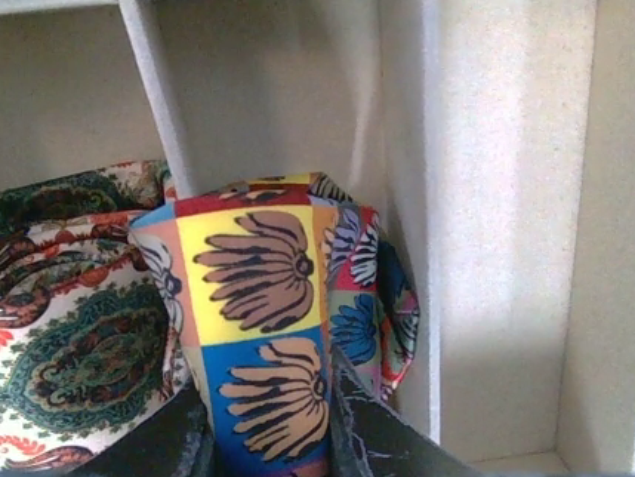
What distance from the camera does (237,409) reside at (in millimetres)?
94

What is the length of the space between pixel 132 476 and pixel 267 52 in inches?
5.03

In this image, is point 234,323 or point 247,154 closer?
point 234,323

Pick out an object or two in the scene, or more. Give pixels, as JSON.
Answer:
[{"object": "paisley tie coil", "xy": [58, 322]}]

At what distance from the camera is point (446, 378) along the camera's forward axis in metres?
0.214

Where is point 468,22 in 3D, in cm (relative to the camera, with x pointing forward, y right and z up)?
(17.7, 4.0, 5.8)

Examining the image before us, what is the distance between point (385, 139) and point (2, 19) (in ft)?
0.346

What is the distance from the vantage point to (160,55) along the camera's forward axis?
13.8 cm

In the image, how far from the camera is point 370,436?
8.8 cm

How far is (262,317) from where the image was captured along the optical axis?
96 millimetres

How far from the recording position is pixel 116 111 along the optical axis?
17.2 cm

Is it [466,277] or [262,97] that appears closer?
[262,97]

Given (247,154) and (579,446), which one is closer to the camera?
(247,154)

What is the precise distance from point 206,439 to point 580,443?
0.543 ft

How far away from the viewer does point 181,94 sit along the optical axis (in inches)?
6.87

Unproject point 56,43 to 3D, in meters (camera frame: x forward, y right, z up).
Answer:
(0.163, -0.067, 0.050)

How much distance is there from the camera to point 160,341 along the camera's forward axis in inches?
5.50

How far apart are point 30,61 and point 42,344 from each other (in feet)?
0.273
